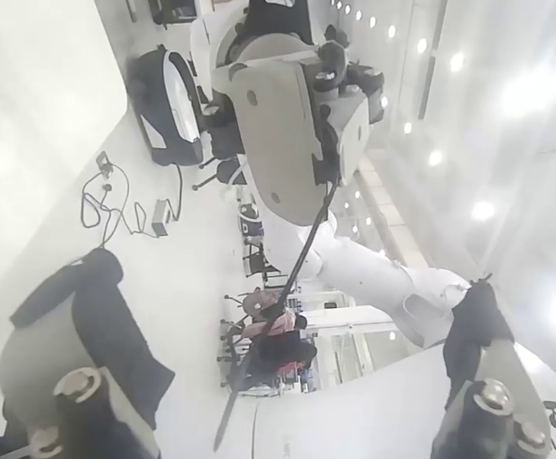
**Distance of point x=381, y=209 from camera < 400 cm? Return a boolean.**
False

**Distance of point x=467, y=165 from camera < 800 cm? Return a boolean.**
True

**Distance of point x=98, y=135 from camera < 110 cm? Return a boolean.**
True

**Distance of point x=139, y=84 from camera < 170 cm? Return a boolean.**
False

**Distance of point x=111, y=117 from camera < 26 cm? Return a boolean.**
False

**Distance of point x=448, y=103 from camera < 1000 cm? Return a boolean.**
True

